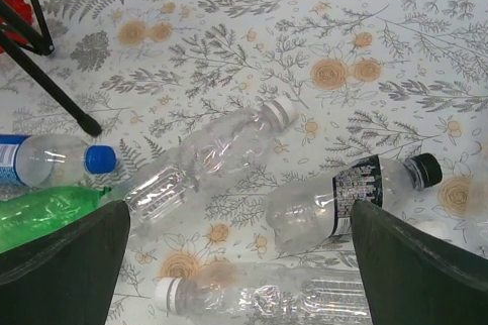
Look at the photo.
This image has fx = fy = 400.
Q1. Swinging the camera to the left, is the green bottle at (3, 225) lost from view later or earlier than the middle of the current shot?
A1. later

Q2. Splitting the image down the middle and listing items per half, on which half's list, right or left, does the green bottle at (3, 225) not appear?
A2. right

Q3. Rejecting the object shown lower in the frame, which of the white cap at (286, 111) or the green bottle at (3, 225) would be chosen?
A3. the white cap

